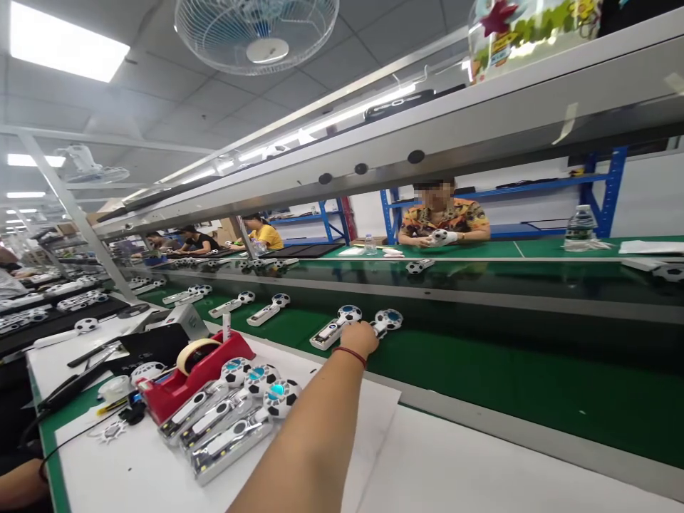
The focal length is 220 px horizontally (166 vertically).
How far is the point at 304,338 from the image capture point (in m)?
0.578

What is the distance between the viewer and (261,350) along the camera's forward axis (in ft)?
1.766

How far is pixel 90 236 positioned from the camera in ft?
3.172

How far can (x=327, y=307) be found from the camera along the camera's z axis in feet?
2.565

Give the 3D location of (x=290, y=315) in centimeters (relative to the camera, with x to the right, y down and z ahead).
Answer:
(-17.1, 26.2, 72.7)

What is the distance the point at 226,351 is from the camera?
446 millimetres

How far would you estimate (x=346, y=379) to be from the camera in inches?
11.60

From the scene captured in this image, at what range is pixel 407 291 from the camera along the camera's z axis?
78.0 centimetres

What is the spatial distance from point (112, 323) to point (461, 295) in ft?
4.352

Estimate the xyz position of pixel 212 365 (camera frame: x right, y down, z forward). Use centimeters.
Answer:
(-25.6, 28.6, 41.6)

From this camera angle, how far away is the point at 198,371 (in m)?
0.397

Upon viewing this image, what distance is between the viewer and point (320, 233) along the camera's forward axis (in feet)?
17.169

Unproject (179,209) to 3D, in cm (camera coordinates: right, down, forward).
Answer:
(-39.8, -15.2, 50.7)
